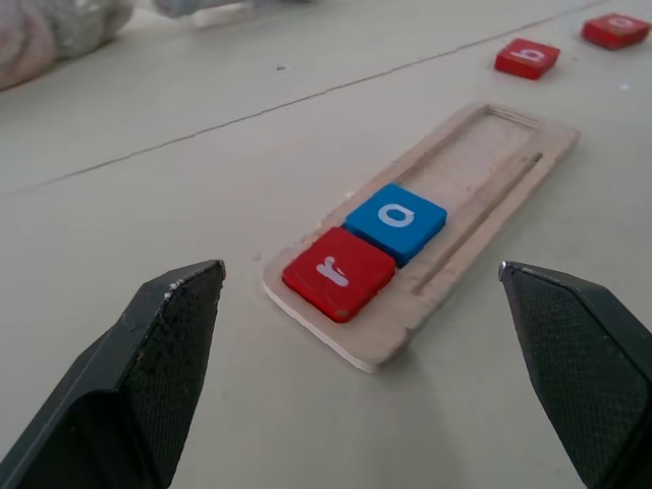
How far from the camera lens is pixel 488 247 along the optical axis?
0.160 metres

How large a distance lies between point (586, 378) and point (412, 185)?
13.2cm

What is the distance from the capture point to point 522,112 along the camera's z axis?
22.1cm

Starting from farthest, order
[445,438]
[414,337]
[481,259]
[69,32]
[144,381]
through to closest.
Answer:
1. [69,32]
2. [481,259]
3. [414,337]
4. [445,438]
5. [144,381]

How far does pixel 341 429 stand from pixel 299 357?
29mm

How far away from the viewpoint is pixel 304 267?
0.493ft

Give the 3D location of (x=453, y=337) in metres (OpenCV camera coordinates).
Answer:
(0.044, 0.031, 0.137)

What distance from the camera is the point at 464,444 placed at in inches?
4.41

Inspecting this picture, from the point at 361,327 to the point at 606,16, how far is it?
30.4 centimetres

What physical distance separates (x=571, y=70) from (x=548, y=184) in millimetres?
126

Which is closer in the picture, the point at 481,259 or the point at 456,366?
the point at 456,366

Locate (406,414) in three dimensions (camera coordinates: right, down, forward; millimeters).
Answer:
(24, 50, 121)

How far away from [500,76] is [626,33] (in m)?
0.094

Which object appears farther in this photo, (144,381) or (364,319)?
(364,319)

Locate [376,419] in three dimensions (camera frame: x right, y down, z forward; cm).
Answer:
(1.5, 5.2, 12.1)

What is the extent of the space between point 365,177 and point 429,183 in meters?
0.031

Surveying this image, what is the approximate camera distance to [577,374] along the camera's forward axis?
71mm

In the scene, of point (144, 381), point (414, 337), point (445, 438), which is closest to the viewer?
point (144, 381)

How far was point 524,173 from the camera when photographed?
0.188m

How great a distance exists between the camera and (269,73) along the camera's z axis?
0.279 metres

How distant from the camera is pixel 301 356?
0.138 meters

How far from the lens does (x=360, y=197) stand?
0.182 meters
